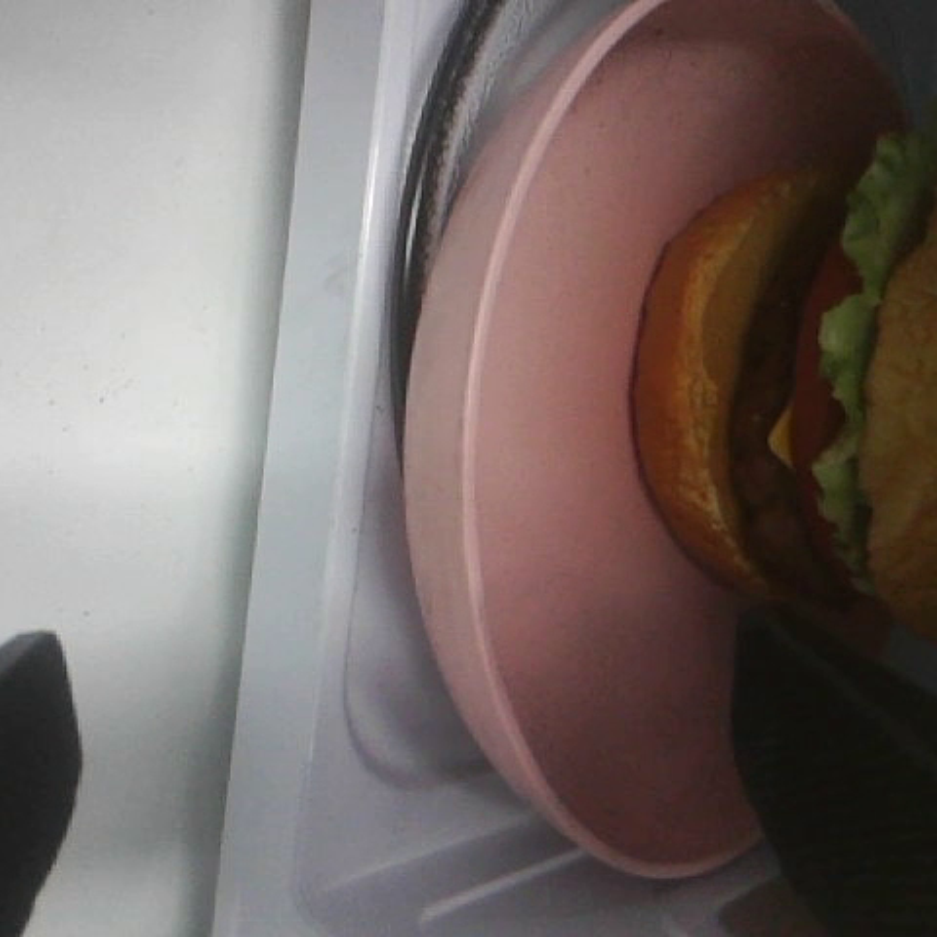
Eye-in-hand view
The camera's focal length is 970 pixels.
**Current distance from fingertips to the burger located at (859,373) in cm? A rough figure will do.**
12 centimeters.

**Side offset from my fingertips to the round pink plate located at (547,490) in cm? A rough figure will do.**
Right by 4 centimeters.

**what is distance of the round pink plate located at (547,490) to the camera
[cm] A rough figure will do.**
23 centimeters.

